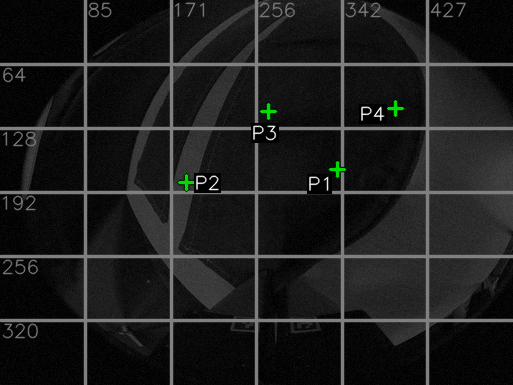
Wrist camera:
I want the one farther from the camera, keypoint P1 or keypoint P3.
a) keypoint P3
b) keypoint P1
a)
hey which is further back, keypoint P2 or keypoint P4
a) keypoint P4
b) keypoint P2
b)
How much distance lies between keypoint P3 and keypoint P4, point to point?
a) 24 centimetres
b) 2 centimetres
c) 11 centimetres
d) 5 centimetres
c)
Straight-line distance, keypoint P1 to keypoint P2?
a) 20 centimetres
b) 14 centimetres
a)
